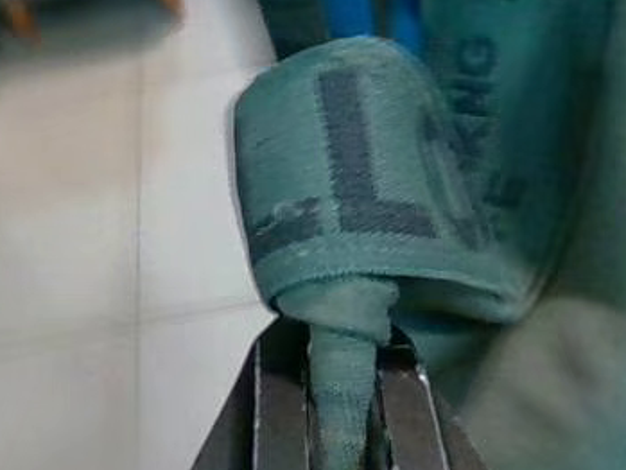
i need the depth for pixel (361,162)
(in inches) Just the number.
3.9

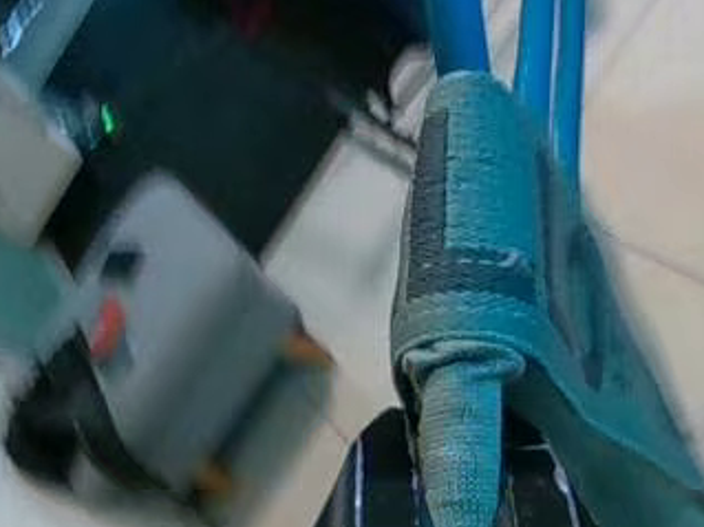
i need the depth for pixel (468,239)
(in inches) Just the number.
4.0

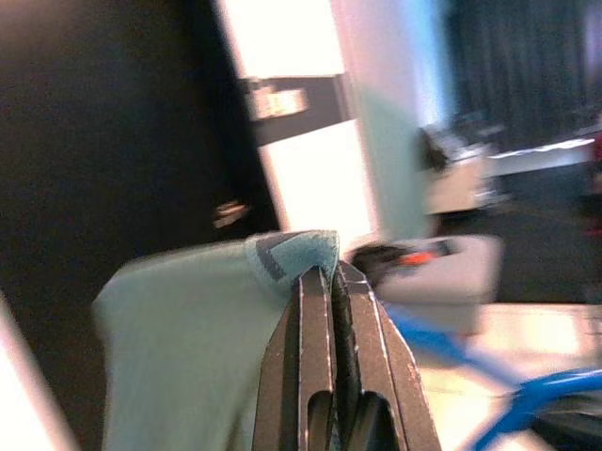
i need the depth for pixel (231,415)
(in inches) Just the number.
4.7

